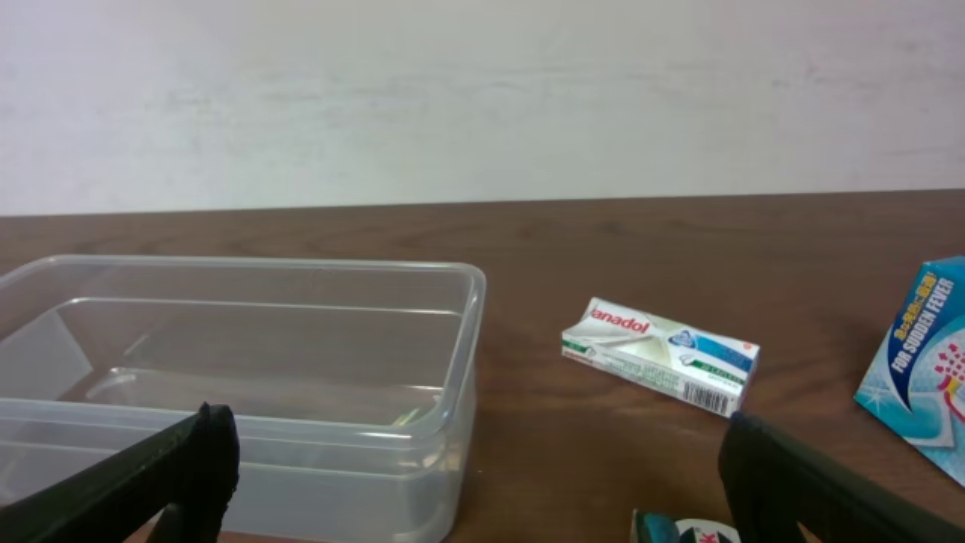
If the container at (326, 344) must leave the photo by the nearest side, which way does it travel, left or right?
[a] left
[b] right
[a] left
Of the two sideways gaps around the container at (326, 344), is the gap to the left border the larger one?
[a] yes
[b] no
[b] no
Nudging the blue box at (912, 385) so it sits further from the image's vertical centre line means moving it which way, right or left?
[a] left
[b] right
[b] right
